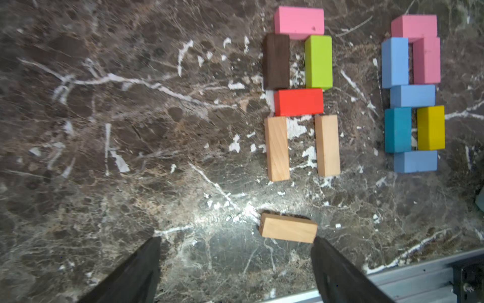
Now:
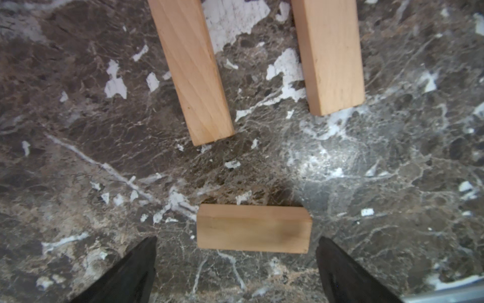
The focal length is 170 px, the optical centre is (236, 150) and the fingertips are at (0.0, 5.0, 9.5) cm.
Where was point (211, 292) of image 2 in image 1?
[254, 273]
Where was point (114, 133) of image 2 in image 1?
[227, 168]
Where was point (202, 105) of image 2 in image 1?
[279, 164]
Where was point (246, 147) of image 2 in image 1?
[289, 185]
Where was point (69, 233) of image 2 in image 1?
[177, 224]
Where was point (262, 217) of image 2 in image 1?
[296, 222]
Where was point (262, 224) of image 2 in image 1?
[296, 225]
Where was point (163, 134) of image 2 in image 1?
[251, 173]
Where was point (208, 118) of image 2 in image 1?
[281, 170]
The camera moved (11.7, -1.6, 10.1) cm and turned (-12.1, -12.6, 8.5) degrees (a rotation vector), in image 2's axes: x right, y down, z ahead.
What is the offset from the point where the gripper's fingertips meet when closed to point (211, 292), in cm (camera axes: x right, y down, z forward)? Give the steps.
In image 1: (254, 273)
Lens distortion: small
Without the rotation = (254, 273) rotated by (12.1, 12.6, -8.5) degrees = (304, 224)
Shift in x = 304 - 211 = 93 px
Pixels from centre = 304 - 236 = 68 px
Depth = (focal length * move right - pixels from centre * move ahead) / shift = (170 * 11.7 - 68 * 10.1) / 93 = (1989 - 686.8) / 93 = 1302.2 / 93 = 14.0 cm
Right of the camera: about -2.1 cm
Down from the camera: about 11.0 cm
From the fingertips = (right, down, depth) - fingertips = (-2.1, 11.0, 14.0) - (0.0, 5.0, 9.5) = (-2.1, 6.0, 4.5) cm
Would the fingertips close on that exact spot? no
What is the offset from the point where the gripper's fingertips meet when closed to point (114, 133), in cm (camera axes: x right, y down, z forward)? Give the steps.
In image 1: (227, 168)
Lens distortion: small
Without the rotation = (227, 168) rotated by (12.1, 12.6, -8.5) degrees = (265, 130)
Shift in x = 265 - 114 = 151 px
Pixels from centre = 265 - 236 = 29 px
Depth = (focal length * move right - pixels from centre * move ahead) / shift = (170 * 11.7 - 29 * 10.1) / 151 = (1989 - 292.9) / 151 = 1696.1 / 151 = 11.2 cm
Right of the camera = (x - centre x) * depth / focal length = (114 - 236) * 11.2 / 170 = -8.0 cm
Down from the camera = (y - centre y) * depth / focal length = (133 - 150) * 11.2 / 170 = -1.1 cm
From the fingertips = (right, down, depth) - fingertips = (-8.0, -1.1, 11.2) - (0.0, 5.0, 9.5) = (-8.0, -6.1, 1.7) cm
Would the fingertips close on that exact spot? no
